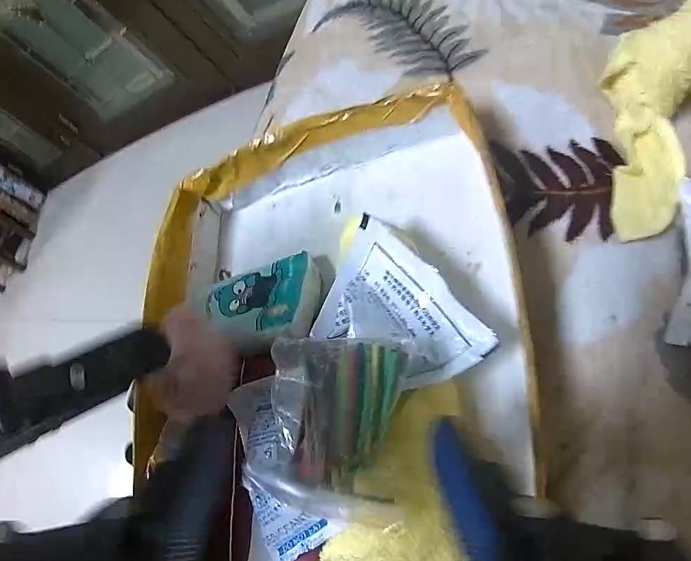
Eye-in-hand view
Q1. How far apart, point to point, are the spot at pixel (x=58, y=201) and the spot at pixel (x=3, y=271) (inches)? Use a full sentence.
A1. Measured point to point, the spot at pixel (x=58, y=201) and the spot at pixel (x=3, y=271) are 21.6 inches apart.

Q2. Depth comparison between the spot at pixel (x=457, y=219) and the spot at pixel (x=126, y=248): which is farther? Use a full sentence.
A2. Of the spot at pixel (x=457, y=219) and the spot at pixel (x=126, y=248), the more remote from the camera is the spot at pixel (x=126, y=248).

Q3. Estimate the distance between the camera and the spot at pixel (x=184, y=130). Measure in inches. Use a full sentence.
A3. The estimated depth of the spot at pixel (x=184, y=130) from the camera is 51.3 inches.

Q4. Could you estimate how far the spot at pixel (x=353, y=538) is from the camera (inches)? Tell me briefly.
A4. The spot at pixel (x=353, y=538) sits 4.8 inches from the camera.

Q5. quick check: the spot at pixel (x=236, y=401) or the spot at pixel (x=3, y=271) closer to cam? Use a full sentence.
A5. Between the spot at pixel (x=236, y=401) and the spot at pixel (x=3, y=271), the one more in the foreground is the spot at pixel (x=236, y=401).

